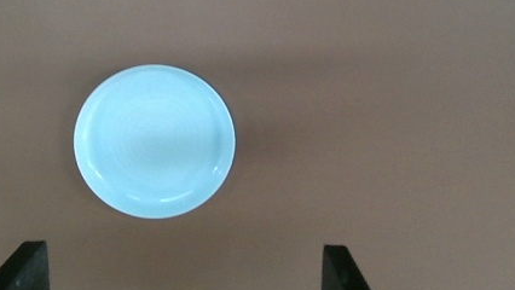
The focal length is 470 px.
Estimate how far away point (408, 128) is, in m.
0.585
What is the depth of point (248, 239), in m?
0.589
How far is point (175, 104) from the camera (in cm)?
55.2
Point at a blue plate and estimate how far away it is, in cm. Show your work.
Location: (154, 143)
Endpoints: (74, 141), (235, 141)
Apparent size = 235 - 74 = 161 px
Actual size ≈ 18.5 cm
Distance from the camera = focal length * actual size / apparent size = 470 * 18.5 / 161 = 54.0 cm
